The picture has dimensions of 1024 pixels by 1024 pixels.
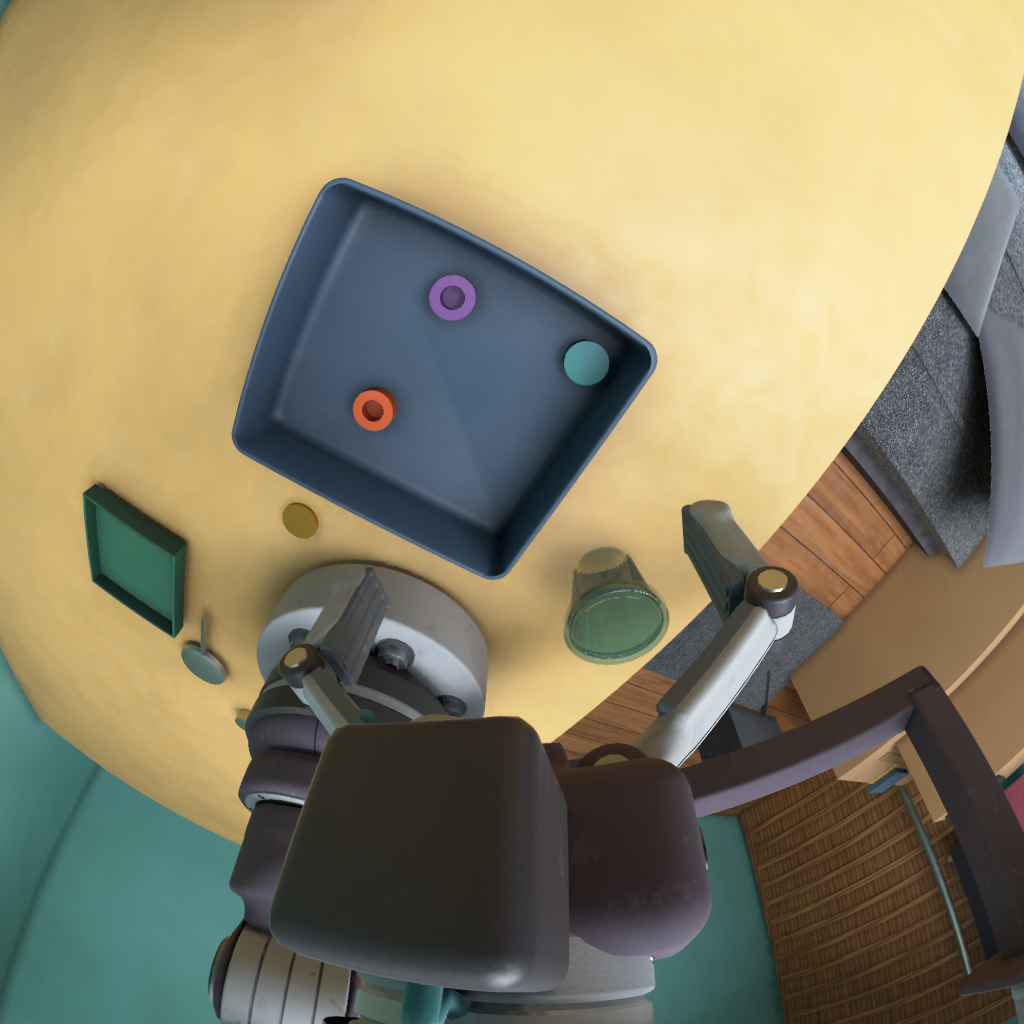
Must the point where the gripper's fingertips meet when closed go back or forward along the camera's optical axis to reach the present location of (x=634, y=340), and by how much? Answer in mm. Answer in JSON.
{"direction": "forward", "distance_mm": 49}

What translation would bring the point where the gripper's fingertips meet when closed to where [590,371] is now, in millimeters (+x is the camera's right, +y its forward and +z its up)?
(34, 77, 81)

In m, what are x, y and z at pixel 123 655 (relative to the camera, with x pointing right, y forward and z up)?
(-0.474, 0.376, -0.175)

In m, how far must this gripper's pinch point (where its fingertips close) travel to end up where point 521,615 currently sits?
0.187

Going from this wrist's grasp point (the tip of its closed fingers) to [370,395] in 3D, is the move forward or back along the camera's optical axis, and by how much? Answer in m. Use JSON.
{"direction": "forward", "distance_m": 0.085}

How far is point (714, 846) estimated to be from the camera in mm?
2224

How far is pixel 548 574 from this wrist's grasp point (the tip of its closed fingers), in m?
0.162

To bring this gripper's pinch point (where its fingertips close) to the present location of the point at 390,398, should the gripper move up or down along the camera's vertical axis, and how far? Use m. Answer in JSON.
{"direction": "up", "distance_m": 0.072}

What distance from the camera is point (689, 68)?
0.133 m

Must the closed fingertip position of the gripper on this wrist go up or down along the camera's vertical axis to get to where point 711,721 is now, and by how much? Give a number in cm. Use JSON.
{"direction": "down", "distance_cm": 2.3}

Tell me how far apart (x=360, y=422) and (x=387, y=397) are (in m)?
0.021

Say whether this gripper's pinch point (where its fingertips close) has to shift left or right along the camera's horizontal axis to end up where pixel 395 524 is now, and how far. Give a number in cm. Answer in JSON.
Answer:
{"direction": "left", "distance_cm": 6.2}

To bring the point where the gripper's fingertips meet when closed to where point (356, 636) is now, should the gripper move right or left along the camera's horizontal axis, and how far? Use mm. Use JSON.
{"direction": "left", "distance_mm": 46}

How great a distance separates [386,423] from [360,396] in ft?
0.065

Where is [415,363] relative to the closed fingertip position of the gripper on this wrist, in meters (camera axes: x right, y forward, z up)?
(-0.053, 0.085, 0.089)

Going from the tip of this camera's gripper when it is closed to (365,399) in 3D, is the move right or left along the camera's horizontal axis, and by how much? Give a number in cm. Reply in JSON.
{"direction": "left", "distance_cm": 7.9}

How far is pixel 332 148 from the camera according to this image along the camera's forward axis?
0.162 meters

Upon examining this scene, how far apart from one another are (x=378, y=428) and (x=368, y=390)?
0.021 m

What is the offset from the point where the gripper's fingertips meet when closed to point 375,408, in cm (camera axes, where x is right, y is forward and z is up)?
(-7.7, 9.6, 6.9)

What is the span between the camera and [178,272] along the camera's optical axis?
18.8 cm
